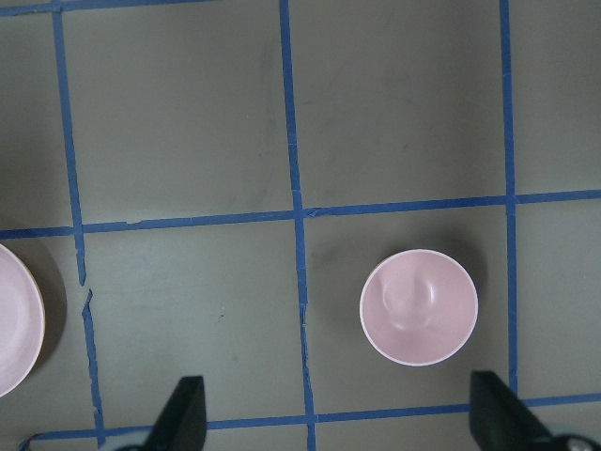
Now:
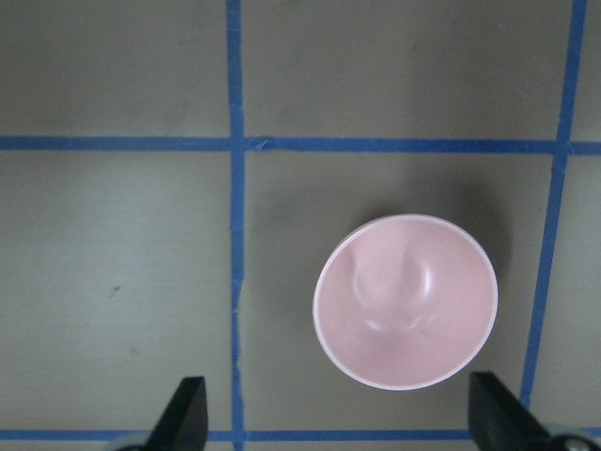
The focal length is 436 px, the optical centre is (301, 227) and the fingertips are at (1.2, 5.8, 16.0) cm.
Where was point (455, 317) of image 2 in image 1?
[452, 317]
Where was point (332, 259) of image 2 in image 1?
[367, 284]
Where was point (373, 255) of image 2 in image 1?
[393, 279]
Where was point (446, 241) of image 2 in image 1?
[440, 266]
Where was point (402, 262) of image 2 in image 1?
[413, 283]
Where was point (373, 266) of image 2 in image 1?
[394, 287]
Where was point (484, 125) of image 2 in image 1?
[457, 189]
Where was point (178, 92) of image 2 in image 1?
[259, 184]
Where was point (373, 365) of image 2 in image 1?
[402, 351]
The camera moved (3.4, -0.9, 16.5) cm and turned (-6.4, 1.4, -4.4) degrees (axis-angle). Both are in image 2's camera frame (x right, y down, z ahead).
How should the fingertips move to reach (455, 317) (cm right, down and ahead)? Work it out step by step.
Same point in image 1: (452, 317)
Lens distortion: small
Corrected for the turn = (452, 317) rotated by (6.4, -1.4, 4.4) degrees = (432, 277)
Disparity in y = 277 − 317 = -40 px
Pixels from centre = 277 − 227 = 50 px
Depth = (focal length × move down − pixels from centre × move ahead) ÷ disparity = (436 × (-0.9) − 50 × 16.5) ÷ (-40) = (-392.4 − 825) ÷ (-40) = -1217.4 ÷ (-40) = 30.4 cm
Right of the camera = (x − centre x) × depth ÷ focal length = (455 − 301) × 30.4 ÷ 436 = 10.7 cm
Down from the camera = (y − centre y) × depth ÷ focal length = (317 − 227) × 30.4 ÷ 436 = 6.3 cm
Offset = (right, down, depth) − fingertips = (10.7, 6.3, 30.4) − (1.2, 5.8, 16.0) = (9.5, 0.5, 14.4) cm
Between the fingers? no
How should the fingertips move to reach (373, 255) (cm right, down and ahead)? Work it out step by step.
Same point in image 1: (393, 279)
Lens distortion: small, but the parallax is too slight for a reliable depth
Estimated depth ≈ 32.0 cm
Right of the camera = (x − centre x) × depth ÷ focal length = (373 − 301) × 32.0 ÷ 436 = 5.3 cm
Down from the camera = (y − centre y) × depth ÷ focal length = (255 − 227) × 32.0 ÷ 436 = 2.1 cm
Offset = (right, down, depth) − fingertips = (5.3, 2.1, 32.0) − (1.2, 5.8, 16.0) = (4.1, -3.7, 16.0) cm
Between the fingers? no
